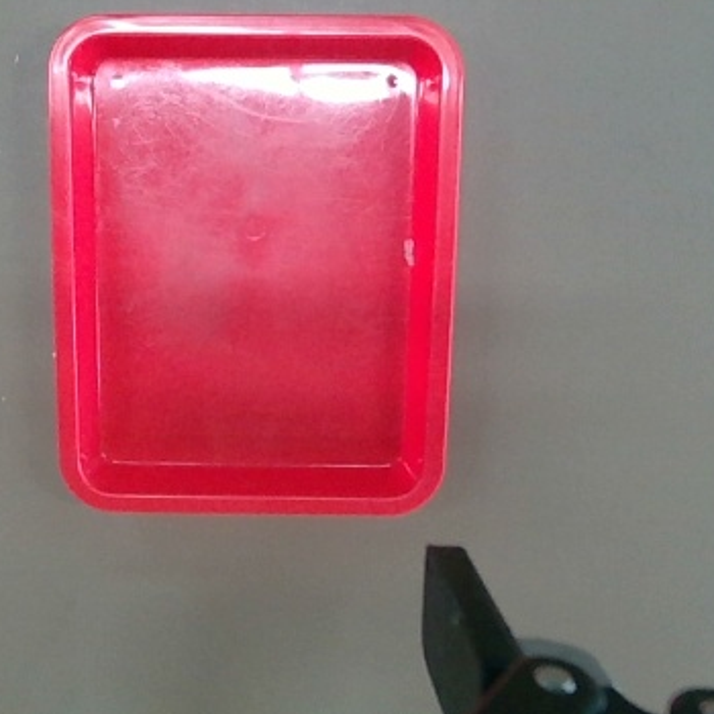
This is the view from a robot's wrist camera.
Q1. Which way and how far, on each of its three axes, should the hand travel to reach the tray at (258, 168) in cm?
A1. 1.8 centimeters right, 8.8 centimeters up and 38.9 centimeters forward.

